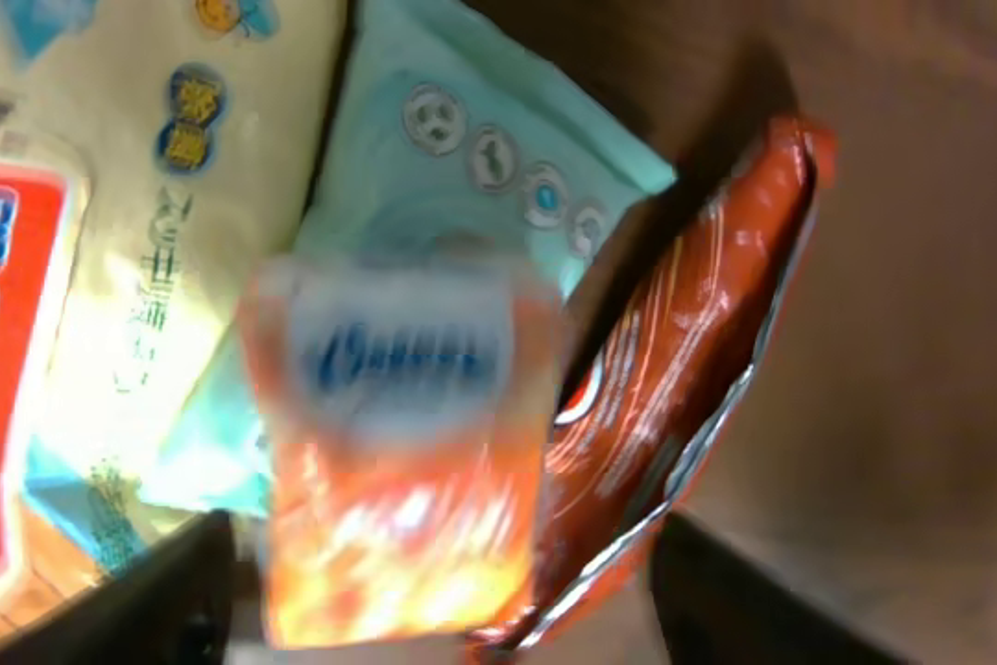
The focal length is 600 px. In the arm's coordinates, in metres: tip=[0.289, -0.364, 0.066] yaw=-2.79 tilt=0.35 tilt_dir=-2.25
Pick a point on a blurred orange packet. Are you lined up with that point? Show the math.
Blurred orange packet: at (399, 462)
Spot straight below the gripper: (423, 524)
Gap right in the picture ≈ -0.003 m
Gap up in the picture ≈ 0.012 m
Picture right, in the arm's axes = (cos(yaw), sin(yaw)) = (cos(-2.79), sin(-2.79)) = (-0.939, -0.344)
Picture up, in the arm's axes = (-sin(yaw), cos(yaw)) = (0.344, -0.939)
Move = gap right * picture right + gap up * picture up = -0.003 * (-0.939, -0.344) + 0.012 * (0.344, -0.939) = (0.007, -0.010) m
Goal = tip + move = (0.289, -0.364) + (0.007, -0.010) = (0.296, -0.374) m
Distance to move = sqrt(0.007^2 + (-0.010)^2) = 0.012 m
Lined up (within 0.02 m)? 0.012 < 0.02, so yes
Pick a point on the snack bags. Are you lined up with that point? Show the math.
Snack bags: at (141, 278)
Spot straight below the gripper: (423, 524)
Gap right in the picture ≈ -0.044 m
Gap up in the picture ≈ 0.037 m
Picture right, in the arm's axes = (cos(yaw), sin(yaw)) = (cos(-2.79), sin(-2.79)) = (-0.939, -0.344)
Picture up, in the arm's axes = (-sin(yaw), cos(yaw)) = (0.344, -0.939)
Move = gap right * picture right + gap up * picture up = -0.044 * (-0.939, -0.344) + 0.037 * (0.344, -0.939) = (0.054, -0.020) m
Goal = tip + move = (0.289, -0.364) + (0.054, -0.020) = (0.343, -0.384) m
Distance to move = sqrt(0.054^2 + (-0.020)^2) = 0.058 m
Lined up (within 0.02 m)? 0.058 >= 0.02, so no
